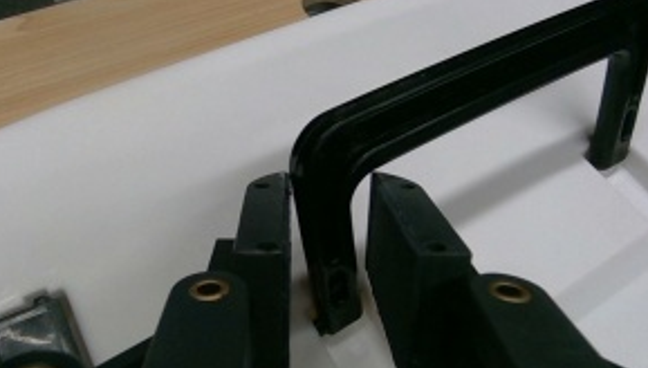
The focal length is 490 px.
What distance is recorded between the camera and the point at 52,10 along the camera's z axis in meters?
0.338

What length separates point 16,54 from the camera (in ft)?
1.024

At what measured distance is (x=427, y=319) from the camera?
7.6 centimetres

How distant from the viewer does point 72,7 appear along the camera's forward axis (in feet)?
1.124

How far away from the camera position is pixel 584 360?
59 millimetres

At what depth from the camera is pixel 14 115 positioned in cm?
28.8

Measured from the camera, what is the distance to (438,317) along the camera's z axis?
76mm

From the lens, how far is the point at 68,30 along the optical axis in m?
0.331

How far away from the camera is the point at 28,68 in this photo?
30.8 centimetres
